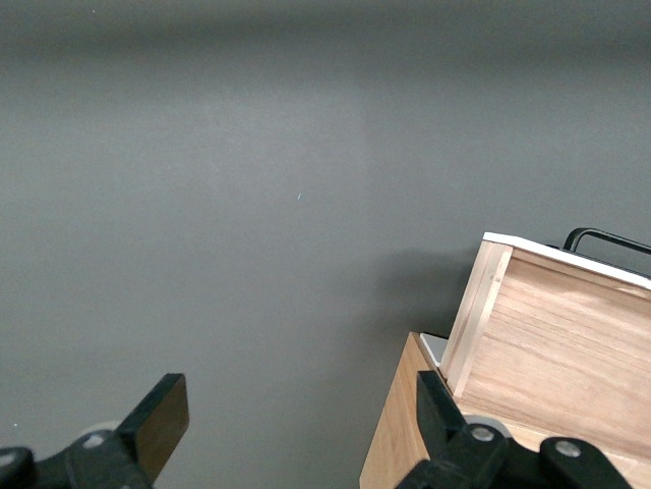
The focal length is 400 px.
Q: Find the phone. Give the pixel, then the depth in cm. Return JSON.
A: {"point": null, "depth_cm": null}
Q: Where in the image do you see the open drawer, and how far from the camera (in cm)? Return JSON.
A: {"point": [550, 346], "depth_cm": 43.9}
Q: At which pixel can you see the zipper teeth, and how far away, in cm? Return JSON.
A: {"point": null, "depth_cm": null}
